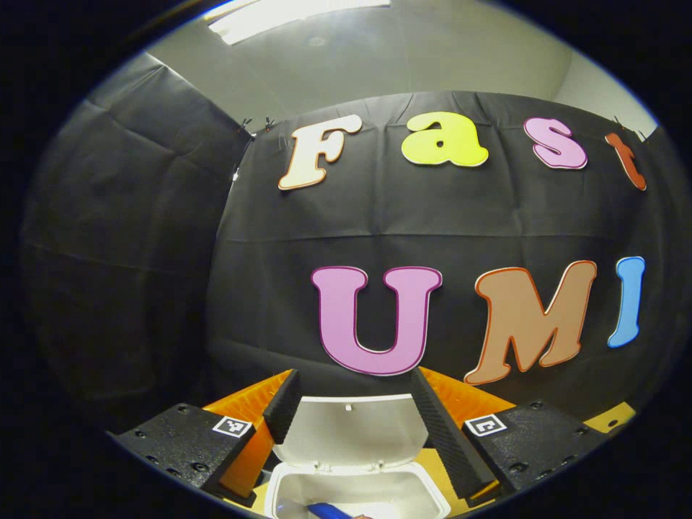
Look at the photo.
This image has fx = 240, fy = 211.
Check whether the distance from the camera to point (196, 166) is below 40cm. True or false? False
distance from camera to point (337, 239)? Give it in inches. I'd estimate 21.7in.
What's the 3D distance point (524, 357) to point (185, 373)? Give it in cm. Roughly 93.9cm.
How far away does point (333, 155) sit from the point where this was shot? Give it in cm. Its depth is about 61.7cm.
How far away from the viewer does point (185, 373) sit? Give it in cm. It's roughly 51.1cm from the lens.
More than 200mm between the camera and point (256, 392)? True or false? False
